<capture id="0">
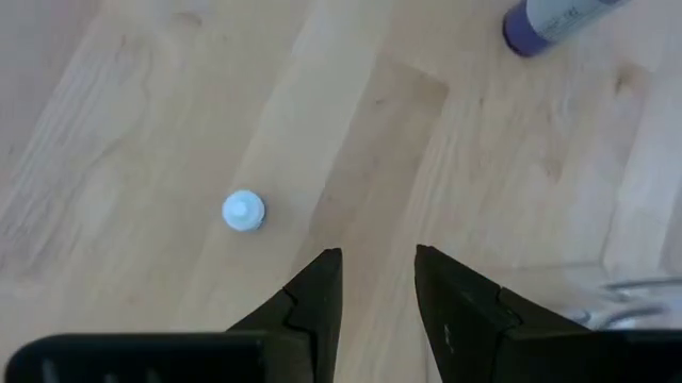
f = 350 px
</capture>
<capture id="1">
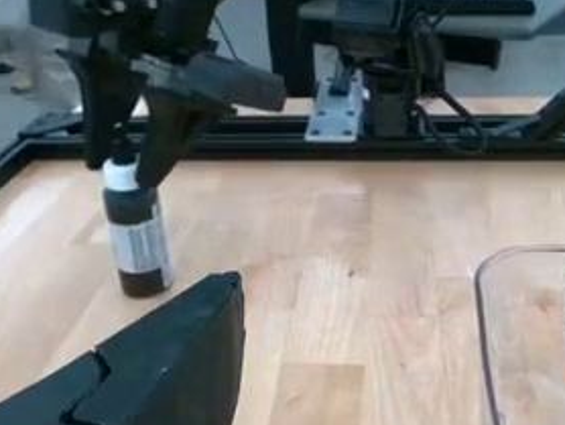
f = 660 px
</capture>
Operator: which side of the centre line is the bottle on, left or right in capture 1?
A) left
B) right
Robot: A
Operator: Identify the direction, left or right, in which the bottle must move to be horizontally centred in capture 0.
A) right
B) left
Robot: B
